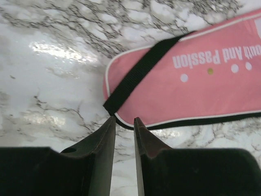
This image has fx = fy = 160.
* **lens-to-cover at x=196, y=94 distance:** 208 mm.
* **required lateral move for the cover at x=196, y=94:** Right.
